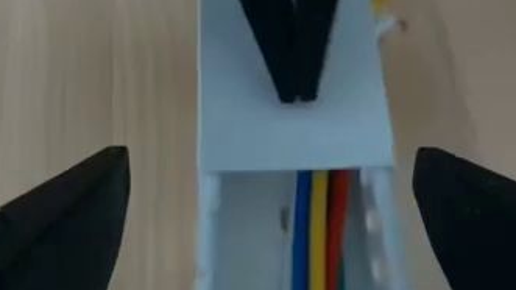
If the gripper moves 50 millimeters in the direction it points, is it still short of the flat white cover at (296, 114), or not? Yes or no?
no

